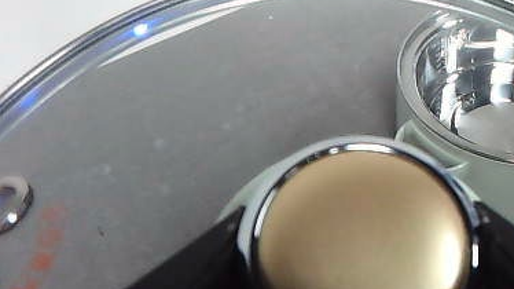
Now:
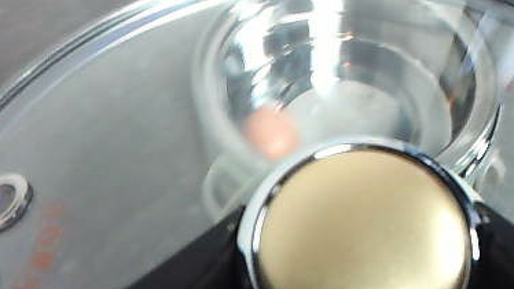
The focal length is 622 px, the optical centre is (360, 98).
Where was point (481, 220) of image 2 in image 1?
on the gripper
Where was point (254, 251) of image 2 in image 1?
moved
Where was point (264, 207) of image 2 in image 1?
moved
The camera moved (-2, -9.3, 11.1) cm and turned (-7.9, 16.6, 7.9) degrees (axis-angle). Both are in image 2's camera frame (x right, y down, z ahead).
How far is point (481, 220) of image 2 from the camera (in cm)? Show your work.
Match in image 1: it moves with the camera, so can't triangulate
Estimated depth ≈ 11.7 cm
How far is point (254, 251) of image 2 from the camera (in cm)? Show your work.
Match in image 1: it moved, so can't triangulate
Estimated depth ≈ 10.4 cm
